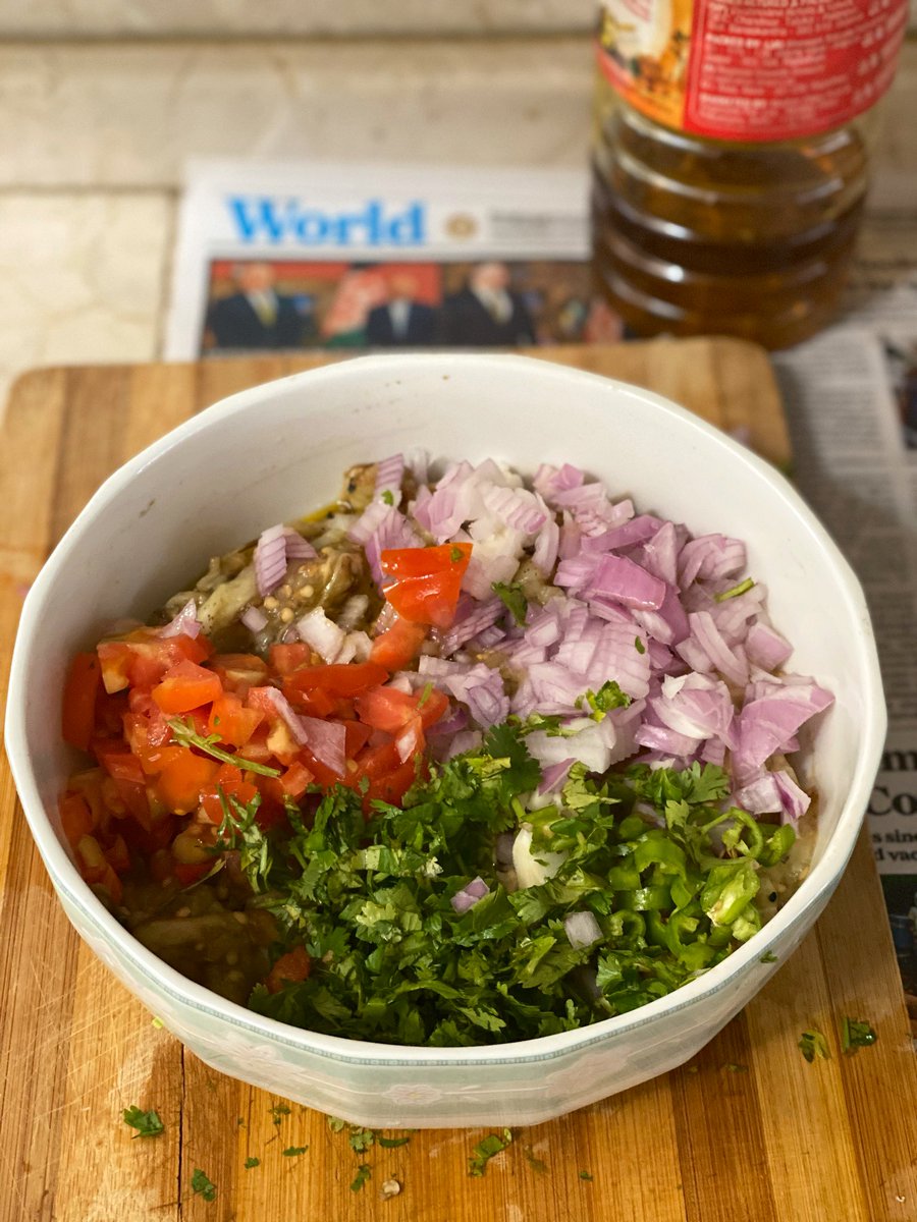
the depth at the chopped red onion near (774, 722)? -> ~46.5 cm
What's the difference between how far the spot at (103, 173) is and how far the yellow oil in bottle near (721, 226) is from the camera? -> ~9.1 cm
Distance of the spot at (302, 306) from the lens? -> ~64.5 cm
